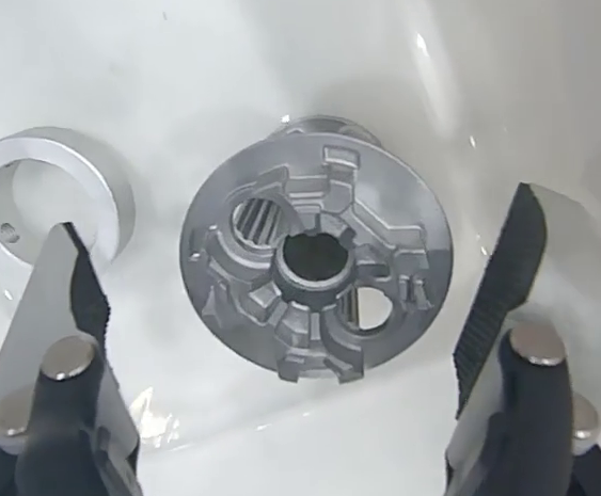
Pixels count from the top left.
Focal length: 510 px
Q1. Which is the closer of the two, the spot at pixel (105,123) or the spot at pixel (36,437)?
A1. the spot at pixel (36,437)

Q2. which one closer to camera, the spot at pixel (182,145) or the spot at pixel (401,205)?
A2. the spot at pixel (401,205)

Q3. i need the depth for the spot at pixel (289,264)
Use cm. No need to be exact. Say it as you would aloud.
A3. twelve centimetres

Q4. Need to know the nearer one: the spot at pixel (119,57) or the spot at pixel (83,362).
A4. the spot at pixel (83,362)

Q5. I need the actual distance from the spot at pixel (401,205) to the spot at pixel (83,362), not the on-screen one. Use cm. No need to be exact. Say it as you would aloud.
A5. seven centimetres

